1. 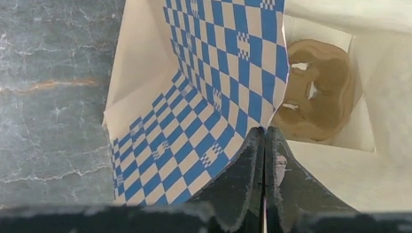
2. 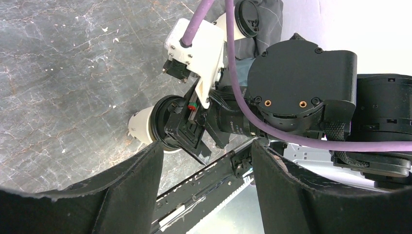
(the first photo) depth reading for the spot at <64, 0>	35.7 cm.
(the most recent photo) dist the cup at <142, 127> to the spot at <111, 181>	27.7 cm.
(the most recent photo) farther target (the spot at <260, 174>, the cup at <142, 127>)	The cup at <142, 127>.
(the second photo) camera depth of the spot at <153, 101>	45.5 cm.
